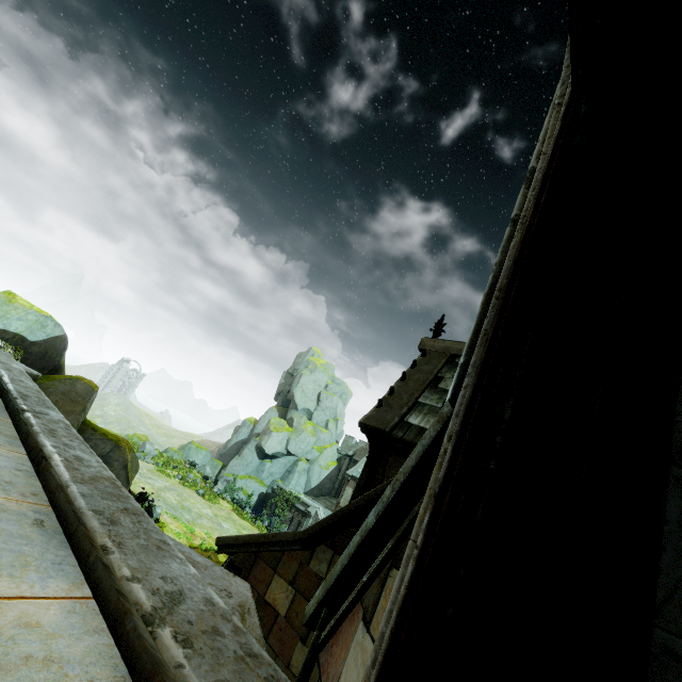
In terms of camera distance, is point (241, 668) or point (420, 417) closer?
point (241, 668)

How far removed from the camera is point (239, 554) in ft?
22.4

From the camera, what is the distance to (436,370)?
27.6 feet

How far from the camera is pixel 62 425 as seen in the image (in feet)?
15.5

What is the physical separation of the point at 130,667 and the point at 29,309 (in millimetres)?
16133

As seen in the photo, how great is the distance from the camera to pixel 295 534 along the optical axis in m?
6.18

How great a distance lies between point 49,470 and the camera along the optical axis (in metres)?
3.16

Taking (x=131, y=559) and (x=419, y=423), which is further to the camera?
(x=419, y=423)

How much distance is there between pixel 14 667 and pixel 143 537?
3.90 ft

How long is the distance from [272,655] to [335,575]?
5085 millimetres

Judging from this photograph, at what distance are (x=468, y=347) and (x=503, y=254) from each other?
72 centimetres

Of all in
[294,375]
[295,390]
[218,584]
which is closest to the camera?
[218,584]

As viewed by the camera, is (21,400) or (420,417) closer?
(21,400)

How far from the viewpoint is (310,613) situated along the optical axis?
7.30 ft

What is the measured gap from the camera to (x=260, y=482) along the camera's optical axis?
35.9m

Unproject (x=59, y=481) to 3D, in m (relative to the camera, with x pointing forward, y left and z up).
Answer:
(2.98, 2.46, -1.22)

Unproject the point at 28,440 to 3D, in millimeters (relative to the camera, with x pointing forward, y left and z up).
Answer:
(3811, 3495, -1113)

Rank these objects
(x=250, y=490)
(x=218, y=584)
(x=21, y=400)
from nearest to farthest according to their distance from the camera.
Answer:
1. (x=218, y=584)
2. (x=21, y=400)
3. (x=250, y=490)

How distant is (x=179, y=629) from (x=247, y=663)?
41cm

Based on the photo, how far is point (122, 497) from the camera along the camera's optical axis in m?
3.23

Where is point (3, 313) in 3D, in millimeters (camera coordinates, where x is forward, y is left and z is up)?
(12680, 12541, 1010)

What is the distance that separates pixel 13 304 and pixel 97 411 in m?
63.8

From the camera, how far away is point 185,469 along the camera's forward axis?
3231 cm
